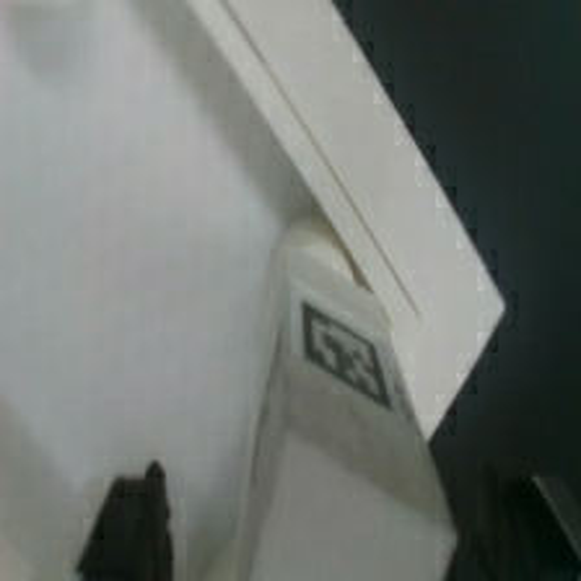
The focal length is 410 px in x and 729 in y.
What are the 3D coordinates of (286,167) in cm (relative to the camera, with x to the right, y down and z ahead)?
(-0.3, -2.5, 15.4)

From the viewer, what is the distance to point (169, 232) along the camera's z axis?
0.516ft

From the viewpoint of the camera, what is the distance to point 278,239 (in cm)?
15.8

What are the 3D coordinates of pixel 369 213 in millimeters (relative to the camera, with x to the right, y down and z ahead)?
(24, -13, 132)

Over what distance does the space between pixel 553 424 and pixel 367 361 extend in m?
0.121

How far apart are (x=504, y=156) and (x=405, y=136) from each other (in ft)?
0.175

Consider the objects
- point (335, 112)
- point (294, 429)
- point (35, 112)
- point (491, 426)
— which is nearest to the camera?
point (294, 429)

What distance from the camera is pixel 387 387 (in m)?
0.095

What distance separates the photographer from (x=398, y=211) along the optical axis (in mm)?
132

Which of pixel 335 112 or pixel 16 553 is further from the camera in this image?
pixel 16 553

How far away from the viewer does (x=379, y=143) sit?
5.06 inches

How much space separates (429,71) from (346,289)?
6.1 centimetres

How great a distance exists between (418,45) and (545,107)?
0.051 m

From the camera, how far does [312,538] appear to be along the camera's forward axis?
71 millimetres

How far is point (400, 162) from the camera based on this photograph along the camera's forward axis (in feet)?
0.425

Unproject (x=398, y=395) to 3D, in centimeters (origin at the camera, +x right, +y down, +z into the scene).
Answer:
(2.4, 1.4, 9.5)

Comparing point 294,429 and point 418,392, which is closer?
point 294,429

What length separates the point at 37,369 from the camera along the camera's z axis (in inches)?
6.50

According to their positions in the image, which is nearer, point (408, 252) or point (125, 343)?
point (408, 252)

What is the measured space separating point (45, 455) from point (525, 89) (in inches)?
8.14

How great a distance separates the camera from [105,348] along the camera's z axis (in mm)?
164

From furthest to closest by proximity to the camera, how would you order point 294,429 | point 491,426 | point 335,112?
point 491,426
point 335,112
point 294,429

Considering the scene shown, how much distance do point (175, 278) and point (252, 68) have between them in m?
0.061
